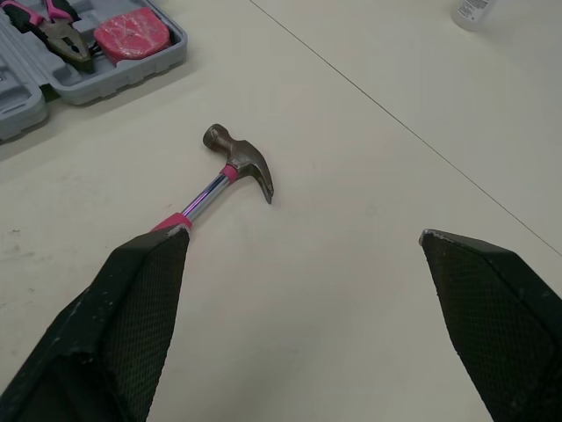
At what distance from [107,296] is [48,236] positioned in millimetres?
206

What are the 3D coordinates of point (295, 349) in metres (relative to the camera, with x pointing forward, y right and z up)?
(0.208, 0.007, -0.082)

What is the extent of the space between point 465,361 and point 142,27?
33.8cm

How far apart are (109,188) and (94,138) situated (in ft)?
0.157

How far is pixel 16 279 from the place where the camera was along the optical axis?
0.690 ft

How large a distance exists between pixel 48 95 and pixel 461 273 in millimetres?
313

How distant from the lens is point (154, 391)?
0.243 feet

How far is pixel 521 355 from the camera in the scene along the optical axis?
0.063 meters

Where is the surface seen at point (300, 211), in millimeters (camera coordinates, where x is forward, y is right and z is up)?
(259, 13, 2)

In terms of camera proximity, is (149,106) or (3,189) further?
(149,106)

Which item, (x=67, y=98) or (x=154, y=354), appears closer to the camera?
(x=154, y=354)

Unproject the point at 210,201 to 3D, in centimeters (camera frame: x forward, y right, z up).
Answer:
(24.8, -5.3, 0.8)

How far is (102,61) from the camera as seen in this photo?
0.291 m

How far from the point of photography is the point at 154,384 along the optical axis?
0.074m

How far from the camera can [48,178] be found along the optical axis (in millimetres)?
243

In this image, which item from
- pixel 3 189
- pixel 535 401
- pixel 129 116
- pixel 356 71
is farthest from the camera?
pixel 356 71

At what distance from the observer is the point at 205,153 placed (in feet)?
0.889

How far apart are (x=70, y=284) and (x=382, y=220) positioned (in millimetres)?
219

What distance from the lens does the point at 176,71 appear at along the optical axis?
0.305 m

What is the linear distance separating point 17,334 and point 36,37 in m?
0.237

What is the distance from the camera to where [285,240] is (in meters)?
0.246

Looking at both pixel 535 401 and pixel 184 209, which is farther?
pixel 184 209

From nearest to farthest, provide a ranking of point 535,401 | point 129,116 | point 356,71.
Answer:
point 535,401 < point 129,116 < point 356,71
